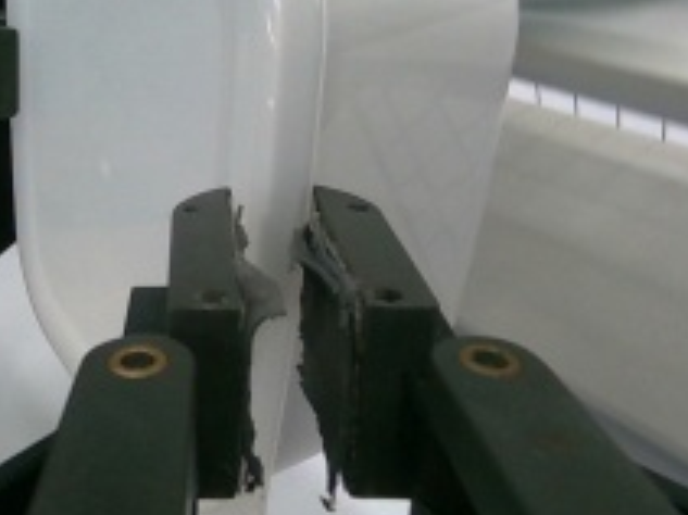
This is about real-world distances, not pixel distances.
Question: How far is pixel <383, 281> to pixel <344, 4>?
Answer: Approximately 5.6 centimeters.

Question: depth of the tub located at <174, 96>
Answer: Approximately 13.5 centimeters.

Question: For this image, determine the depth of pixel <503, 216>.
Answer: Approximately 41.8 centimeters.

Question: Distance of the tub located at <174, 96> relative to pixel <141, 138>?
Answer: Approximately 2.3 centimeters.

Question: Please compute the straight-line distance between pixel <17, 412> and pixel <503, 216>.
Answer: Approximately 32.6 centimeters.

